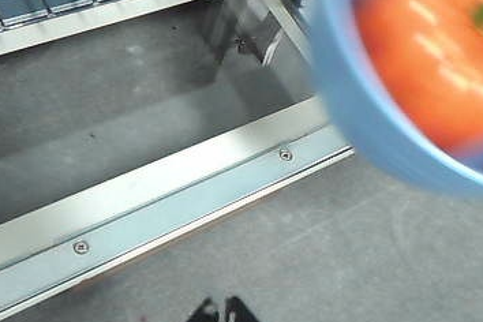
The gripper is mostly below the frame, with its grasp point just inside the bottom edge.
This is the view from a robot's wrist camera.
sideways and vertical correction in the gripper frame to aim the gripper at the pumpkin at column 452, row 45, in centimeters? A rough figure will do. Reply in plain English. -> To center the pumpkin at column 452, row 45 on the tool axis, the gripper moves 9 cm to the right and 3 cm up.
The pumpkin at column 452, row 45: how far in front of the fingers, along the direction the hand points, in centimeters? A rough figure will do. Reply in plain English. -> The fingertips would come level with the pumpkin at column 452, row 45 after a forward move of 14 cm.
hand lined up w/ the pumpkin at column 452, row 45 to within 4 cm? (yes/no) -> no
